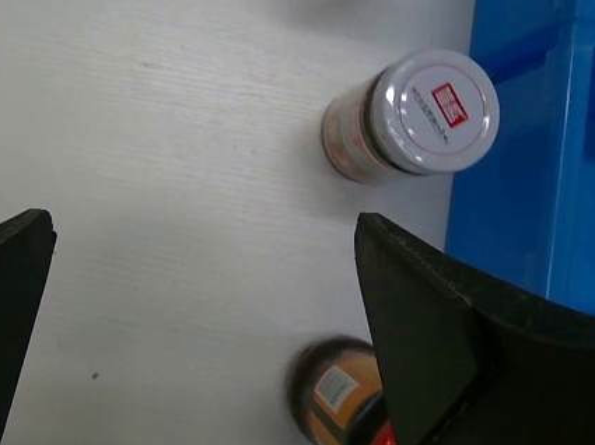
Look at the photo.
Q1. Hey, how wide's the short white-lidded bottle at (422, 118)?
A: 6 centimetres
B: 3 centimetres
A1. A

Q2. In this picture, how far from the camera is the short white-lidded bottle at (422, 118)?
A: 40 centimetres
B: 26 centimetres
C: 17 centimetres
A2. B

